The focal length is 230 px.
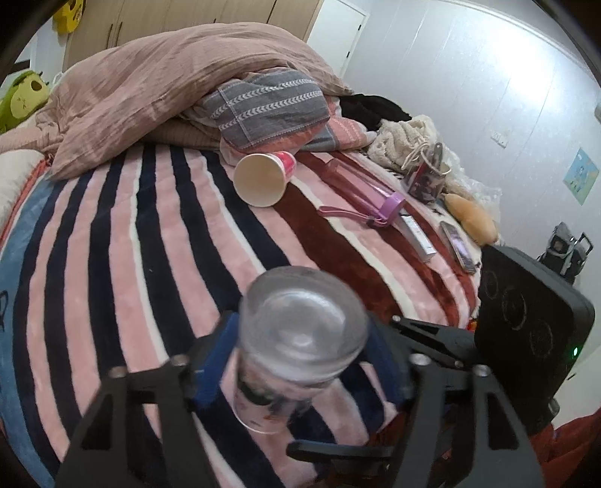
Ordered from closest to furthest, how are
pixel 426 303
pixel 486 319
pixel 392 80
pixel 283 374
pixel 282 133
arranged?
pixel 283 374, pixel 486 319, pixel 426 303, pixel 282 133, pixel 392 80

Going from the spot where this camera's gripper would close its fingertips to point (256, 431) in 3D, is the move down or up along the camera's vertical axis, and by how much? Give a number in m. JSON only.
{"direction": "down", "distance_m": 0.114}

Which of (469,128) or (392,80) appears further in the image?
(392,80)

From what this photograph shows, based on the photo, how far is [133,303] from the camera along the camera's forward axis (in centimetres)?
18.4

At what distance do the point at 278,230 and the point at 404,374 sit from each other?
0.27 m

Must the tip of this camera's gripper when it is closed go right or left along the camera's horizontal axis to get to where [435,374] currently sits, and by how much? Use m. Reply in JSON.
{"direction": "right", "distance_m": 0.051}

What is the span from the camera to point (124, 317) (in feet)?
0.56

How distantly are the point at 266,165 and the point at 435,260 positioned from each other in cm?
35.2

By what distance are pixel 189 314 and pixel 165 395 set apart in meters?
0.16

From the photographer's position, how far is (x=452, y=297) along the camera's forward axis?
1.119 ft

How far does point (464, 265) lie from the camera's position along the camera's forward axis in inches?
16.29

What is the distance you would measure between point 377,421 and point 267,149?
18.33 inches

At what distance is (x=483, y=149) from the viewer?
144.8cm

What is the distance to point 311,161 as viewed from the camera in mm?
535

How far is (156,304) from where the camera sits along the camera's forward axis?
194 mm

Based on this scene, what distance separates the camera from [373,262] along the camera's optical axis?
326mm

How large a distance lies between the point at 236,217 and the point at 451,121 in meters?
2.40

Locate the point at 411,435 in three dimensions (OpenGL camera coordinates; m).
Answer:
(0.031, -0.050, -0.043)

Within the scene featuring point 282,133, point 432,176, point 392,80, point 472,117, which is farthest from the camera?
point 392,80

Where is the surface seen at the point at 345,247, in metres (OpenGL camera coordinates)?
(0.066, 0.010, -0.332)

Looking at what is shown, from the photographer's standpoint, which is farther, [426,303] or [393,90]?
[393,90]

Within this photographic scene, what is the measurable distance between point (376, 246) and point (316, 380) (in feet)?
0.99

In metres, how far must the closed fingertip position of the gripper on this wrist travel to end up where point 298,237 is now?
0.20

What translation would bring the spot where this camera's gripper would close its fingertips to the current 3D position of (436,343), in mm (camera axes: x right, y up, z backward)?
(103, -32, -11)

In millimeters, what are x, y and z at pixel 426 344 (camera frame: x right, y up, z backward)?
(97, -69, -146)

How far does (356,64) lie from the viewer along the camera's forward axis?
2.27m

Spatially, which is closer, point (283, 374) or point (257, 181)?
point (283, 374)
